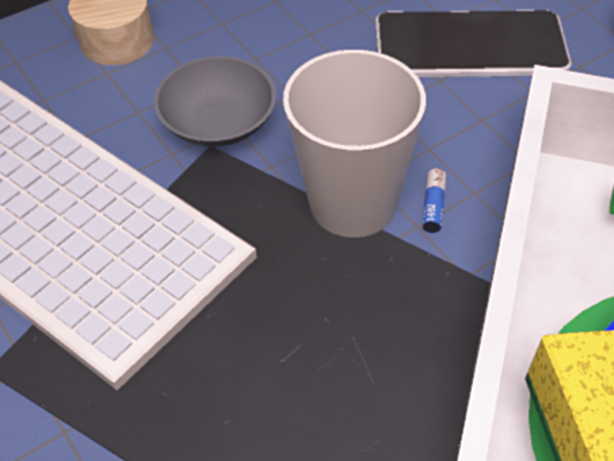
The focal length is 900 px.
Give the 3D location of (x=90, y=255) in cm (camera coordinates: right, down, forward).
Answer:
(-14.5, 1.7, 61.7)

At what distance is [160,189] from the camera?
655 mm

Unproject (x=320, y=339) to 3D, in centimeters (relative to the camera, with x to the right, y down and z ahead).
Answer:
(0.9, 7.1, 58.9)

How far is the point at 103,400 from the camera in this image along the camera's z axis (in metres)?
0.569

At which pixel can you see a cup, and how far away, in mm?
[354, 115], 638 mm

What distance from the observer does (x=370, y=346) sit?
0.585m

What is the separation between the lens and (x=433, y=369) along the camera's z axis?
57.3 cm

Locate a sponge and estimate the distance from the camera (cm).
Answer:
(609, 421), 44.1 cm

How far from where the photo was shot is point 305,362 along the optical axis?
579 millimetres

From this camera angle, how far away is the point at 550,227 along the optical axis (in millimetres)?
636

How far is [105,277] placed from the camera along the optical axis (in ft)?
1.986

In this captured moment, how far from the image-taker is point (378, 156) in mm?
558
